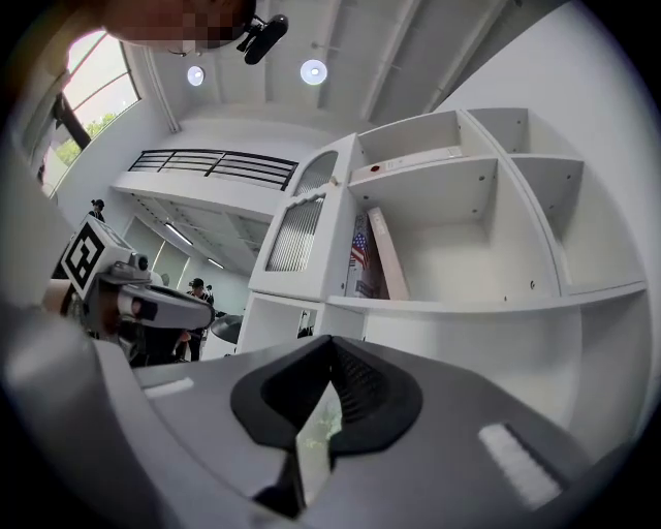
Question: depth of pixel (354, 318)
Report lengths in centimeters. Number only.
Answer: 39.0

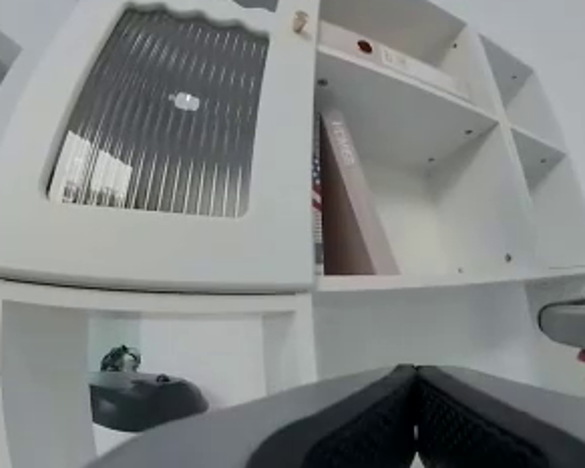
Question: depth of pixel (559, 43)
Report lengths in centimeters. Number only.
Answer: 75.1

